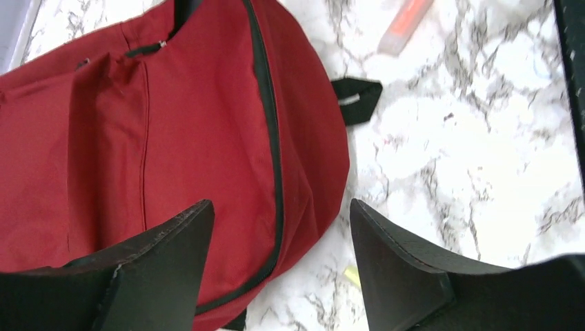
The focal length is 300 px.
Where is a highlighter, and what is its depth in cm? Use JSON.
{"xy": [394, 36], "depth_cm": 29.8}
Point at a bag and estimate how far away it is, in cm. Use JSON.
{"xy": [155, 122], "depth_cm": 28.5}
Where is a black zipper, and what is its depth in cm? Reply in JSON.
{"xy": [259, 48], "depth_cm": 18.0}
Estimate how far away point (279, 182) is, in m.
0.172
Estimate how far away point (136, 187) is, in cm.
26.2
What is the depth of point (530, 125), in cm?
25.3
